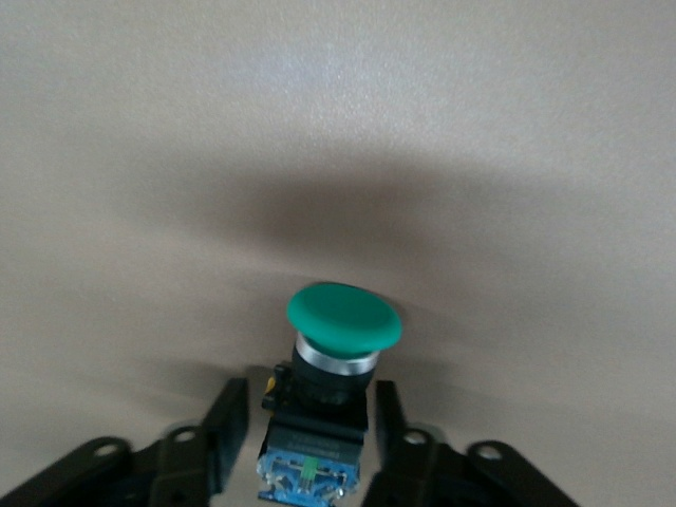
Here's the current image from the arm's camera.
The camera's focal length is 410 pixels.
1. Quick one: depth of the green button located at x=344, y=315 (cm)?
Depth: 14.0 cm.
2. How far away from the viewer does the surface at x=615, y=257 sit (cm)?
I'd say 14.5 cm.
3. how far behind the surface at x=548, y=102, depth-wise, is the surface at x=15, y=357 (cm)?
Depth difference is 4.0 cm.
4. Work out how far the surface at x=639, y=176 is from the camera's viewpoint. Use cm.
Maybe 13.8 cm.
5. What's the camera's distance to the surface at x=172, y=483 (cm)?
The surface at x=172, y=483 sits about 9.2 cm away.
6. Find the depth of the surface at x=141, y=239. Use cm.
The surface at x=141, y=239 sits about 15.7 cm away.
